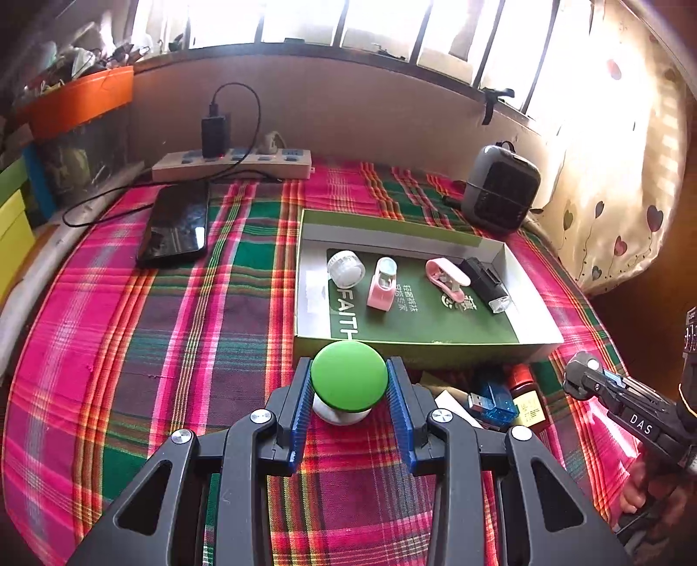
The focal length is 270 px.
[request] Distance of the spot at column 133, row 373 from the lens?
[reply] It's roughly 13.7 cm from the lens.
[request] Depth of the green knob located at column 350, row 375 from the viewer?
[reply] The depth is 10.8 cm.
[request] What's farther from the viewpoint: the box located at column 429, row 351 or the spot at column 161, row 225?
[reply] That would be the spot at column 161, row 225.
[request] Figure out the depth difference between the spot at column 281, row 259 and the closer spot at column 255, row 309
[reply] Looks like 4.3 cm.
